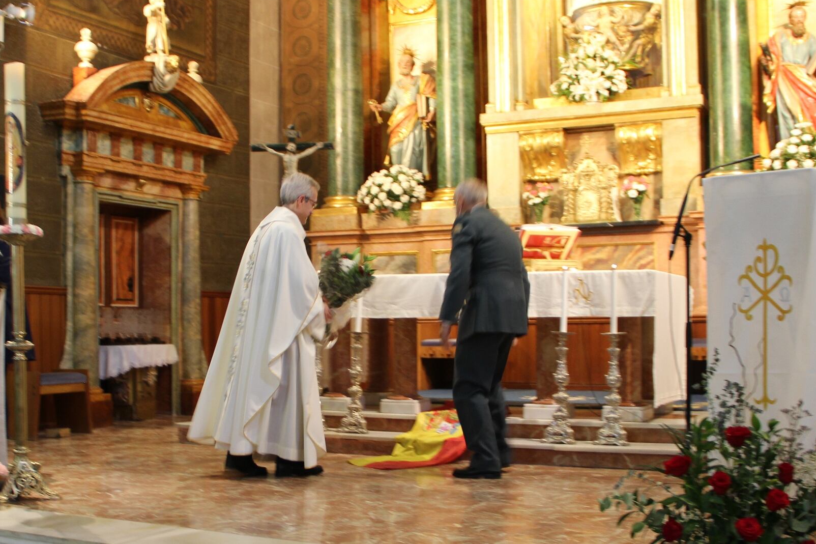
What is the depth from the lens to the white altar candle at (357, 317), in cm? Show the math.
Opposite edges: (357, 297), (357, 333)
Physical size across the line of sight ~ 25.2 cm
Size in the image = 333 - 297 = 36 px
Focal length ~ 1050 px
Distance = focal length * physical size / size in the image = 1050 * 25.2 / 36 = 735.0 cm
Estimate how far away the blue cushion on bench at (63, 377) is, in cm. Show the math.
Opposite edges: (40, 379), (87, 376)
Physical size across the line of sight ~ 39.3 cm
Size in the image = sqrt((87 - 40)**2 + (379 - 376)**2) = 47 px
Distance = focal length * physical size / size in the image = 1050 * 39.3 / 47 = 878.0 cm
